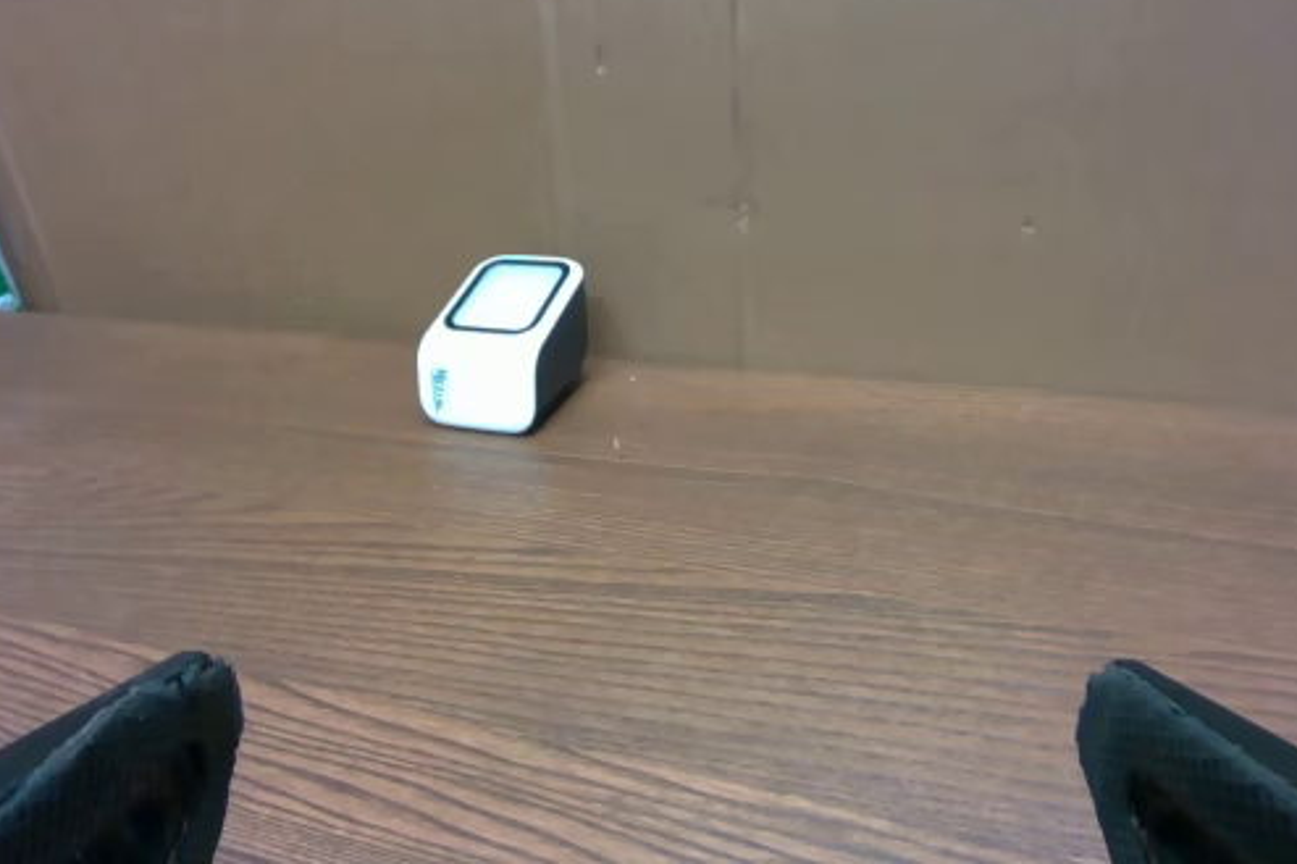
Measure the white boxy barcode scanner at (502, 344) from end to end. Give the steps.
Actual span ~ 11.5 cm
Edges: (421, 344), (586, 344)
Span in the image = 586 - 421 = 165 px
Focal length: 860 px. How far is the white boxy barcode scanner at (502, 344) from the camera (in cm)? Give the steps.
Depth = focal length * actual span / span in the image = 860 * 11.5 / 165 = 59.9 cm
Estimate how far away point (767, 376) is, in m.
0.642
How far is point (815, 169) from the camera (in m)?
0.588
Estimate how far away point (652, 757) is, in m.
0.325
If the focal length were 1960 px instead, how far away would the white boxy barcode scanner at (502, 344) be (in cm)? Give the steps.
Depth = focal length * actual span / span in the image = 1960 * 11.5 / 165 = 136.6 cm
